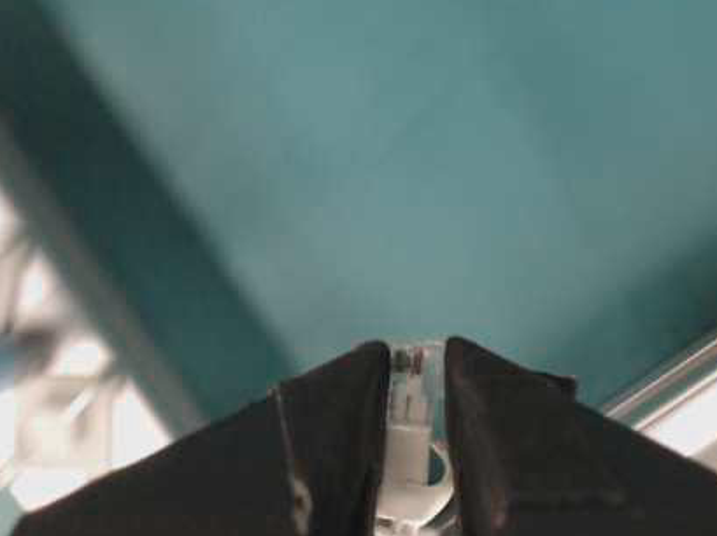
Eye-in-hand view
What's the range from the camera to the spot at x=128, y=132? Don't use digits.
Twenty-four centimetres
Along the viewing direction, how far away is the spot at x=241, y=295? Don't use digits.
Twenty-four centimetres
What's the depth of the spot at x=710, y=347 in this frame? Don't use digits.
Twenty-three centimetres
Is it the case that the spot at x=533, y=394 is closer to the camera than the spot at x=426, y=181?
Yes
